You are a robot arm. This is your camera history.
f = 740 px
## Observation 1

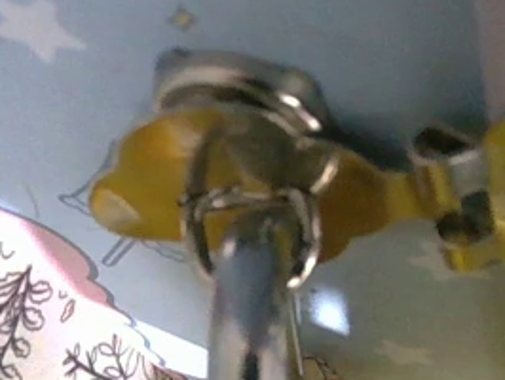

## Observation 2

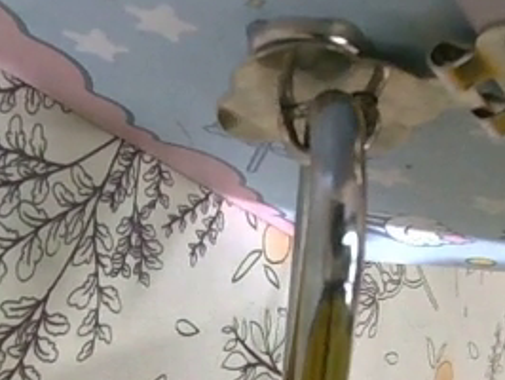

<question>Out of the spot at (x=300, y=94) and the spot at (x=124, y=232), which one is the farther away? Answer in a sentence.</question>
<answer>Between the spot at (x=124, y=232) and the spot at (x=300, y=94), the one that lies farther from the camera is the spot at (x=124, y=232).</answer>
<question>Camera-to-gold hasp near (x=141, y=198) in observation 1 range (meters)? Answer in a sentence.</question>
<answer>The distance from the camera to the gold hasp near (x=141, y=198) in observation 1 is 0.066 m.</answer>
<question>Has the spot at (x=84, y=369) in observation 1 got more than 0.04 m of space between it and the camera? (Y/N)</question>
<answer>Y</answer>
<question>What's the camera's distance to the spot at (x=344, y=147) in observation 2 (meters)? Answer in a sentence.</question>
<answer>The picture puts the spot at (x=344, y=147) in observation 2 at a depth of 0.068 m.</answer>
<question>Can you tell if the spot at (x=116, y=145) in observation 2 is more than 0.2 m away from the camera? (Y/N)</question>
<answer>N</answer>
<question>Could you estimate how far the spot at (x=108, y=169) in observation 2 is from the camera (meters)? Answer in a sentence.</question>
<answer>The spot at (x=108, y=169) in observation 2 appears at a camera distance of 0.106 m.</answer>
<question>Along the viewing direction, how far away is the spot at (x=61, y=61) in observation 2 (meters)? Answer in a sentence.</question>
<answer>As far as I can tell, the spot at (x=61, y=61) in observation 2 is 0.087 m from the camera.</answer>
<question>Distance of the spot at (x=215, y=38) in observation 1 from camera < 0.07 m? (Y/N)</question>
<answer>Y</answer>
